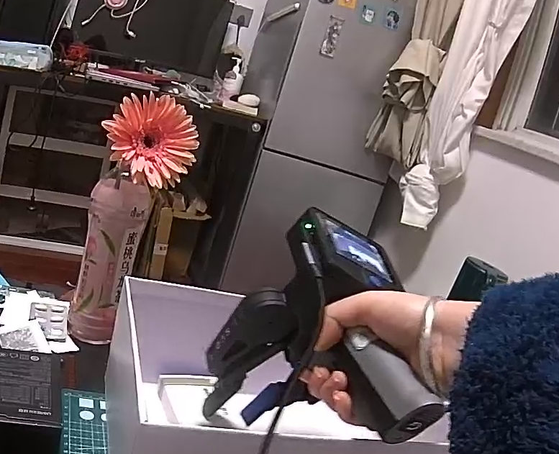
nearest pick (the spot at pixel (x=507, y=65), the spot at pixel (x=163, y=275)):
spot at pixel (x=507, y=65)
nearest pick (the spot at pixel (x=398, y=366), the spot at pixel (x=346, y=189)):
spot at pixel (x=398, y=366)
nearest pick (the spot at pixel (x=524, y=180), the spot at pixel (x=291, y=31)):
spot at pixel (x=524, y=180)
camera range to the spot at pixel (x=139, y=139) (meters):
0.5
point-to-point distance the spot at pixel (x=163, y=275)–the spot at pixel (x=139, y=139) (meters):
1.6
